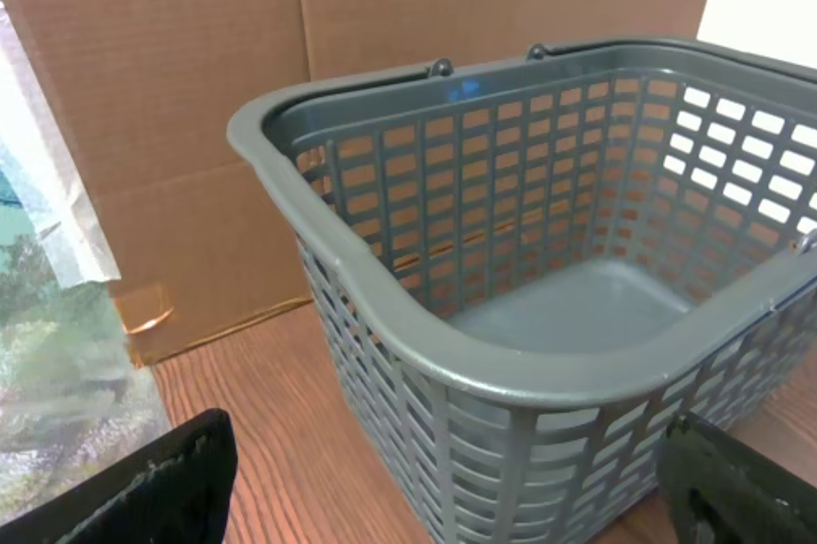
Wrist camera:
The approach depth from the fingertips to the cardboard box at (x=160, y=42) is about 34.3cm.
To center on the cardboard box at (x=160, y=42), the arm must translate left.
